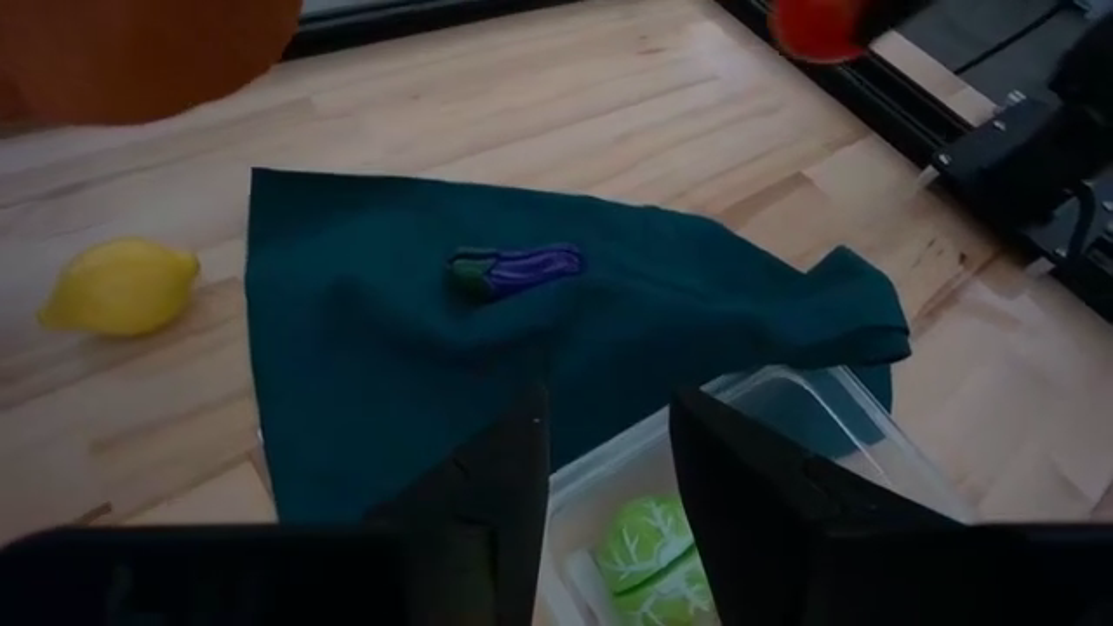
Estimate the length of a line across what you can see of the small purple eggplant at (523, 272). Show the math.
Actual size ~ 6.7 cm
Edges: (453, 276), (581, 269)
Size in the image = sqrt((581 - 453)**2 + (276 - 269)**2) = 128 px
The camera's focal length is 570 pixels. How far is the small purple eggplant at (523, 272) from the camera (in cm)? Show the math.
Depth = focal length * actual size / size in the image = 570 * 6.7 / 128 = 29.8 cm
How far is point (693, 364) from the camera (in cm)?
23.4
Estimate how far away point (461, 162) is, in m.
0.368
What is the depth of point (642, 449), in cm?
21.6
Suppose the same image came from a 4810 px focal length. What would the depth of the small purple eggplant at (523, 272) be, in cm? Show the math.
Depth = focal length * actual size / size in the image = 4810 * 6.7 / 128 = 251.8 cm
